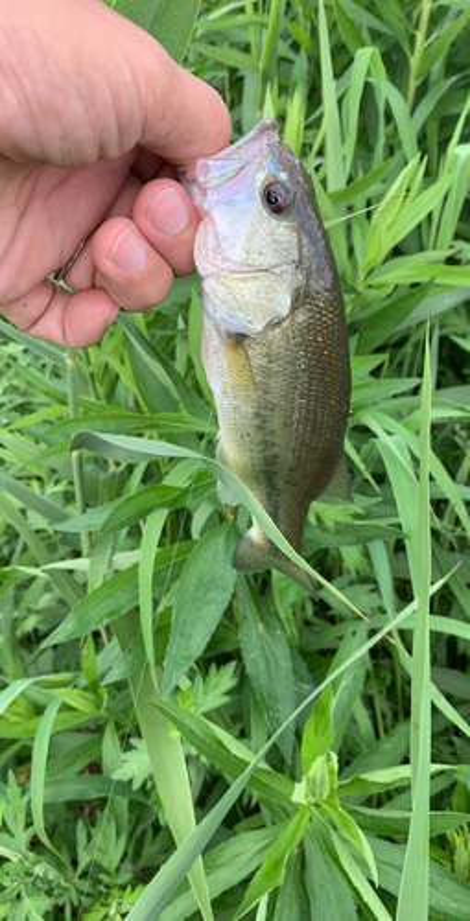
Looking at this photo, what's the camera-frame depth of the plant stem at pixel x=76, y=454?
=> 30 centimeters.
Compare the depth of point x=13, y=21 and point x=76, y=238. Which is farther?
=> Point x=76, y=238.
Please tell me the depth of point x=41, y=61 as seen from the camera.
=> 21 centimeters.
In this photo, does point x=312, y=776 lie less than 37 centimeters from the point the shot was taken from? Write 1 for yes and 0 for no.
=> 1
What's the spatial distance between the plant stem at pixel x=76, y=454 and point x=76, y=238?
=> 9 centimeters.
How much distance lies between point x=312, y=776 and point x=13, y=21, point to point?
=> 25 centimeters.
